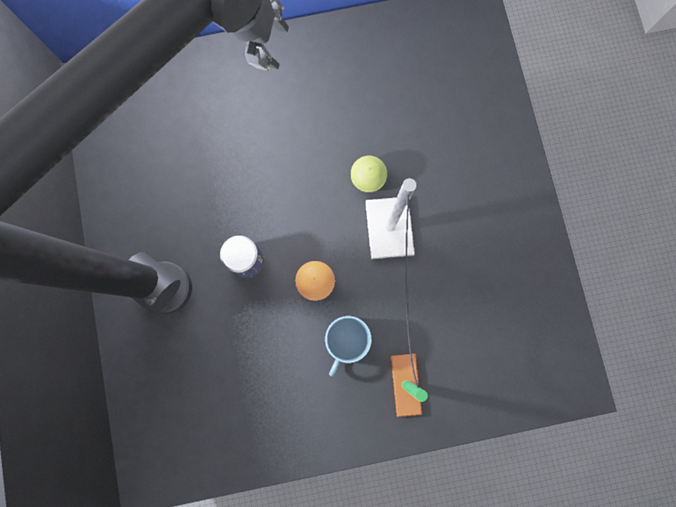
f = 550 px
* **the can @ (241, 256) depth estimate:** 108.8 cm
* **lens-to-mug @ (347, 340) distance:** 116.7 cm
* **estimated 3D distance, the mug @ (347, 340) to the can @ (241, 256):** 28.9 cm
